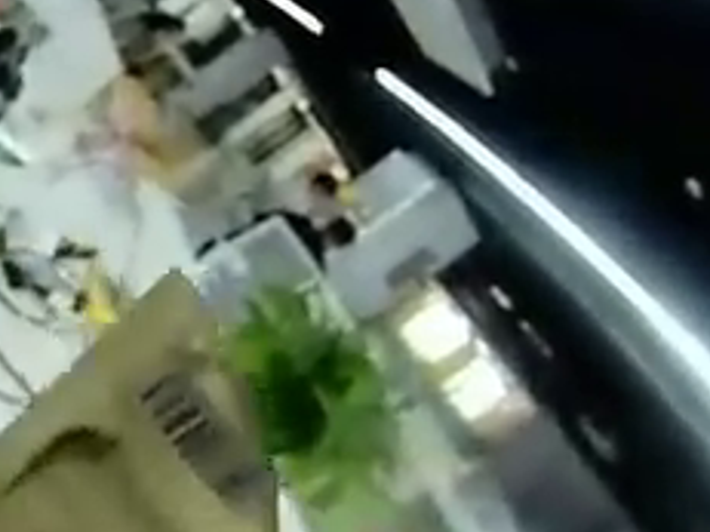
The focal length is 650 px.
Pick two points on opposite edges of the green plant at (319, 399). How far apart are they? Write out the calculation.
True span ≈ 34.0 cm
Edges: (276, 290), (362, 505)
Span in pixels = √((362 − 276)² + (505 − 290)²) = 232 px
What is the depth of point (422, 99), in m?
5.01
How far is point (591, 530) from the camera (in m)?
4.63
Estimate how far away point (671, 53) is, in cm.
232.5
